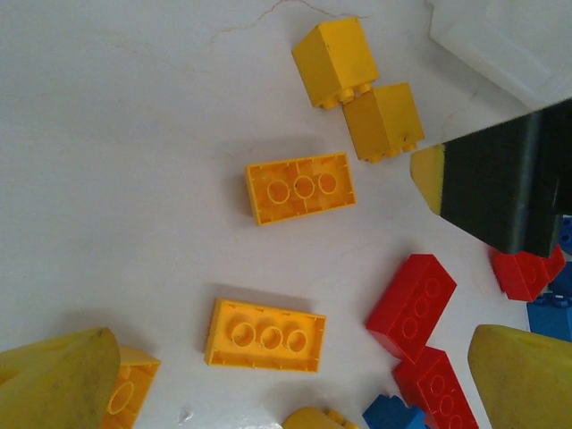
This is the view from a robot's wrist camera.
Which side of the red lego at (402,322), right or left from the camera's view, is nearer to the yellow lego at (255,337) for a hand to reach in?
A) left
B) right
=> A) left
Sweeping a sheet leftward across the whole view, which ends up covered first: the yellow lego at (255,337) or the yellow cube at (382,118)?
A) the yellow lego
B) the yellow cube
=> B) the yellow cube
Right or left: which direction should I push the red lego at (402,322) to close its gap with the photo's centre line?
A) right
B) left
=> B) left
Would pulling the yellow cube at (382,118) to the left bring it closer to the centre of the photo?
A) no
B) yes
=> B) yes
